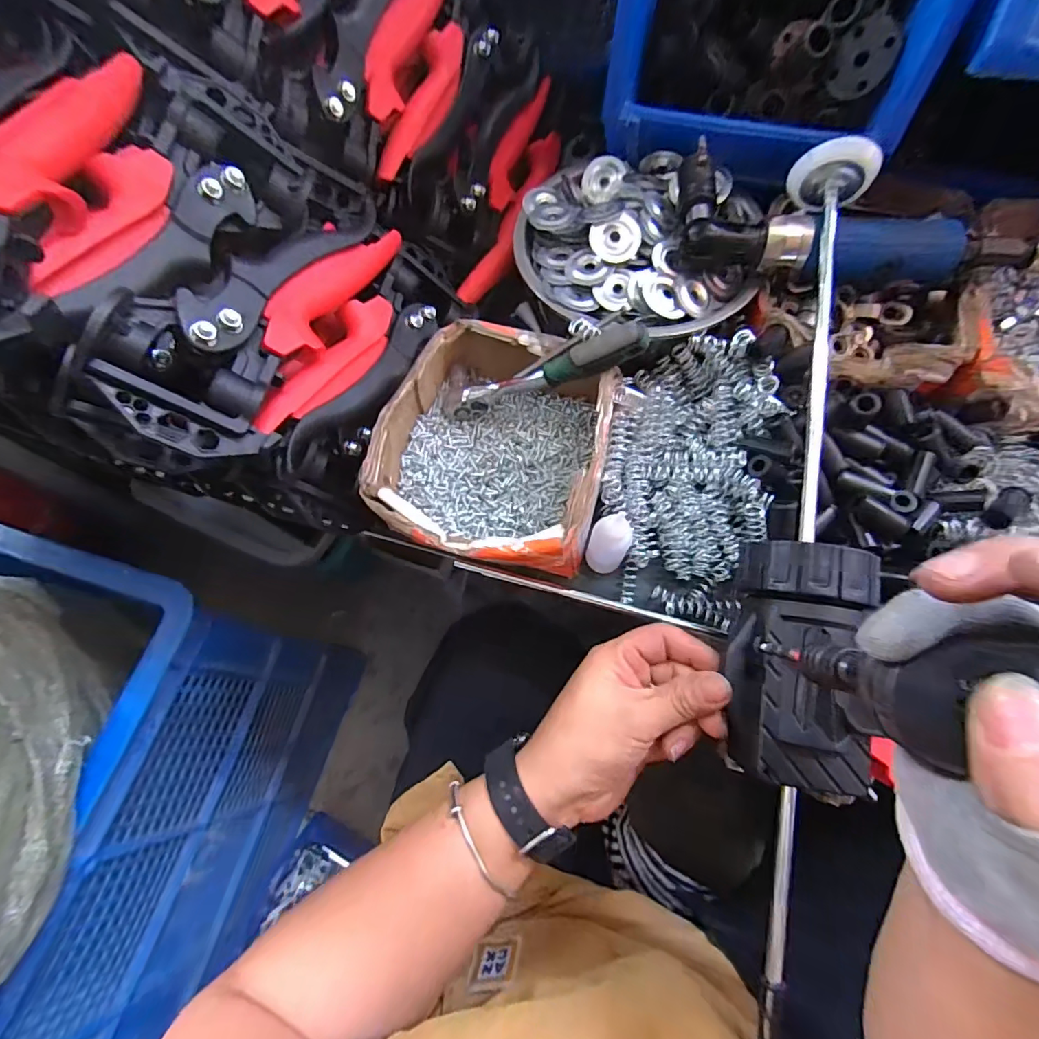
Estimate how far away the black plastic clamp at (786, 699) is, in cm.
24.7
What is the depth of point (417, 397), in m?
0.30
